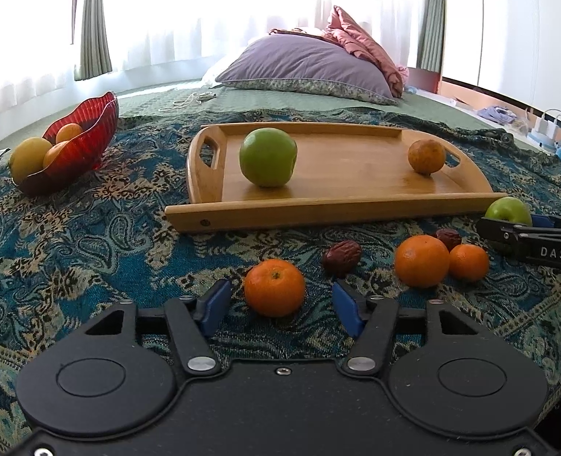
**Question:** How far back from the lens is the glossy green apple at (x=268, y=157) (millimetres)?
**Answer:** 237 millimetres

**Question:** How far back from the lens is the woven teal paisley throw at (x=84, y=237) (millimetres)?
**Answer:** 207 millimetres

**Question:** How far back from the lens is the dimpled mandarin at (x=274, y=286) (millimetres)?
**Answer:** 145 millimetres

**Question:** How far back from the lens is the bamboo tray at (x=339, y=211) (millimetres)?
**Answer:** 220 millimetres

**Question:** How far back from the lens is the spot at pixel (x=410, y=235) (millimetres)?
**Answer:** 223 millimetres

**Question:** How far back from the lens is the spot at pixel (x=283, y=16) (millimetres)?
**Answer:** 1248 millimetres

